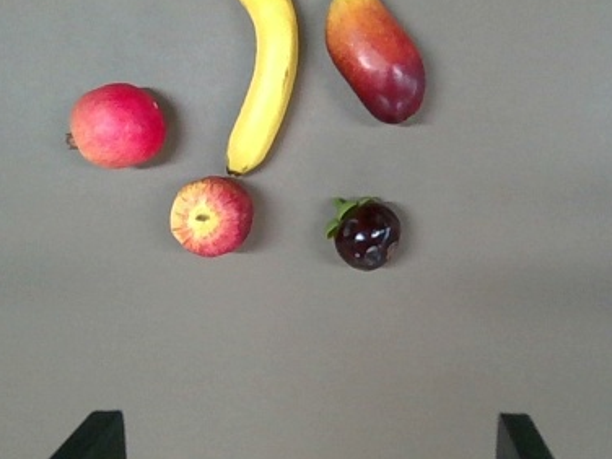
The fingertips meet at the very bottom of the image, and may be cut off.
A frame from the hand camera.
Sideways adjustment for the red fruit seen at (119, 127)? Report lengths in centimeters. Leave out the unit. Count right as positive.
-18.5

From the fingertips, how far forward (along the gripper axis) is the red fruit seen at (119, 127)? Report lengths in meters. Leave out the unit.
0.378

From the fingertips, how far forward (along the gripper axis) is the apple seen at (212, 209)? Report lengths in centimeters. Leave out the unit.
37.7

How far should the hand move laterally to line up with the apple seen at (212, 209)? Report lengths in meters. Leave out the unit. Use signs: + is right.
-0.108

